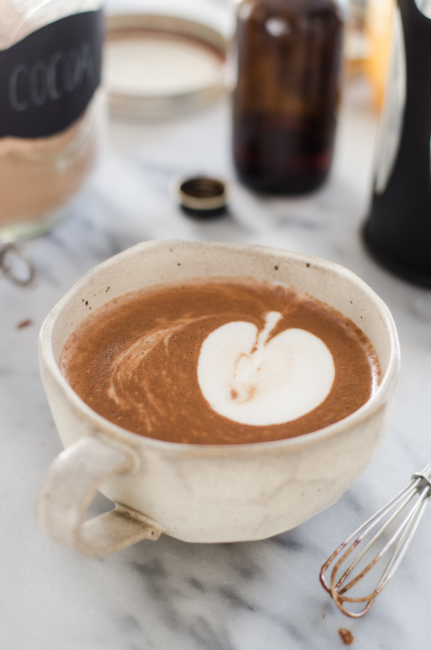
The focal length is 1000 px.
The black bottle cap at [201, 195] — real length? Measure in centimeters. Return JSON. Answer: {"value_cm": 2.8}
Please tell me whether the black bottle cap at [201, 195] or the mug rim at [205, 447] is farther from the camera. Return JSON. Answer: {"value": "black bottle cap"}
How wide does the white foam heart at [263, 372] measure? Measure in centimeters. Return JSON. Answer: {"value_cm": 4.5}
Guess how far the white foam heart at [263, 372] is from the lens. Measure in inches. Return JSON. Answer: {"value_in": 13.0}
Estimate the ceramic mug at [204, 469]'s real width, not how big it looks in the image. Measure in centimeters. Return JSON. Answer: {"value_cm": 11.5}
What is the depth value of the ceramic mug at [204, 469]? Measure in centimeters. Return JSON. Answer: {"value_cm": 27.2}
